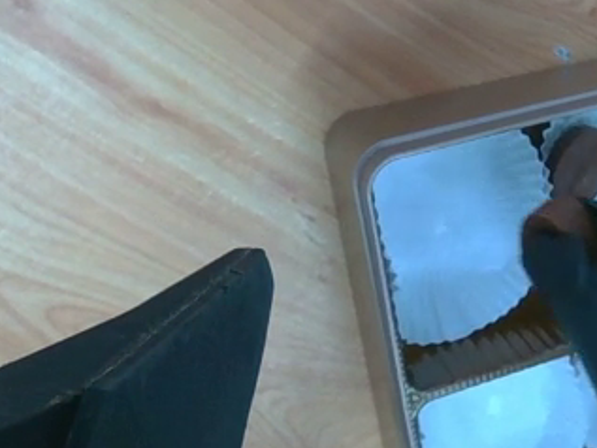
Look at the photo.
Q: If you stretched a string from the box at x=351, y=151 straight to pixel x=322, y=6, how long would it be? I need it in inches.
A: Approximately 2.3 inches
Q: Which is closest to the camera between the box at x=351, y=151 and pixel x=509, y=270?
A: The box at x=351, y=151
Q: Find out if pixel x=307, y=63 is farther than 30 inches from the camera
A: Nope
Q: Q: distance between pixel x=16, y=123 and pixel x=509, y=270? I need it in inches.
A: Approximately 7.5 inches
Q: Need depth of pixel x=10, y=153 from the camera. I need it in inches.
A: Approximately 11.8 inches
